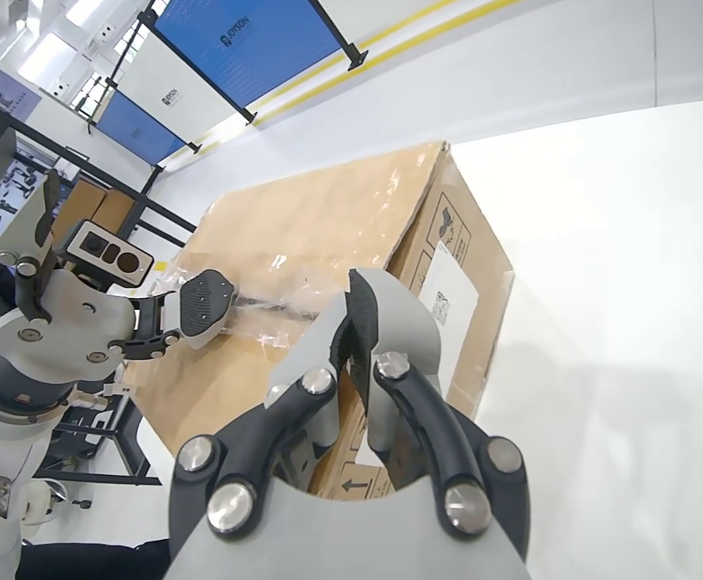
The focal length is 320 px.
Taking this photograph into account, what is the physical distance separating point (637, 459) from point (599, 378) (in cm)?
5.3

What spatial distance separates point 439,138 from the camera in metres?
1.343

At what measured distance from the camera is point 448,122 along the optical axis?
1.352 metres

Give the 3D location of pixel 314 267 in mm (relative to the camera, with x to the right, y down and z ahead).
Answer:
(-26, -12, 214)

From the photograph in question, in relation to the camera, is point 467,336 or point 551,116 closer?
point 467,336

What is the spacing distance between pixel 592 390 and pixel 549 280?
92 mm

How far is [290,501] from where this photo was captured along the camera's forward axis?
6.3cm

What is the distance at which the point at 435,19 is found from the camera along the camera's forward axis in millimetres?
1685

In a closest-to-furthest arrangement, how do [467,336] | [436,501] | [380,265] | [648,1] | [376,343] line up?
[436,501]
[376,343]
[380,265]
[467,336]
[648,1]

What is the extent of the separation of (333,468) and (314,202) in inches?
6.99

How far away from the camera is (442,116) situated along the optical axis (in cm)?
139.5

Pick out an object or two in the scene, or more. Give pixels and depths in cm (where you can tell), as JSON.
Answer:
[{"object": "clear tape", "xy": [294, 275]}, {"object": "white label", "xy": [452, 280], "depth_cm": 21.6}]

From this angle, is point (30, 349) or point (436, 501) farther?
point (30, 349)

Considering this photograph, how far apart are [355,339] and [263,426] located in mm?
41

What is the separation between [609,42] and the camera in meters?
1.010

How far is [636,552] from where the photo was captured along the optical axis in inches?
6.95

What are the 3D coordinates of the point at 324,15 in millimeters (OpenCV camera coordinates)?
(-178, -1652, 1834)

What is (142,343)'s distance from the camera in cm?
21.7
